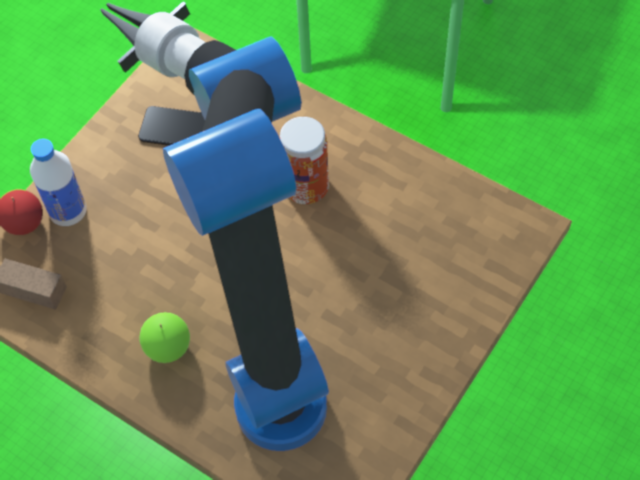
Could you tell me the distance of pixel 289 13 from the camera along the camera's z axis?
10.185 ft

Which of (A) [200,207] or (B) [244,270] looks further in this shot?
(B) [244,270]

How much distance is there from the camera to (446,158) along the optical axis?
1793mm

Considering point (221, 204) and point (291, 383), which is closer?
point (221, 204)

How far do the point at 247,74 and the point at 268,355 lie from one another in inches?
13.20

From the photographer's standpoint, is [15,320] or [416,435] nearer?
[416,435]

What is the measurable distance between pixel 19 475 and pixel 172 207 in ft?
3.27

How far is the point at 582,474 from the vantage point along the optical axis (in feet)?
8.01

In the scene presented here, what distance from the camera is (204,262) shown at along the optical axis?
1.71m

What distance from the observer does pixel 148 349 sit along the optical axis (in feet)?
5.22

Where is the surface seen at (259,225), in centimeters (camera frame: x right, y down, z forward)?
(-6.3, -1.5, 119.2)

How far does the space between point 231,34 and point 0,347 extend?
3.394 ft

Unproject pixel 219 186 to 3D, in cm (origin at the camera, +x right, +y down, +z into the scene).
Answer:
(-9.7, -5.2, 111.5)

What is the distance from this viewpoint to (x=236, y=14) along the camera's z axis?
3108mm

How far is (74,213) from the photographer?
1.73 metres

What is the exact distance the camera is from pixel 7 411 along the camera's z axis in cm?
254.9

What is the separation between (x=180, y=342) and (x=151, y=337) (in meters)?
0.04

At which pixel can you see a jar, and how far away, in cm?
(307, 158), 165.2 cm
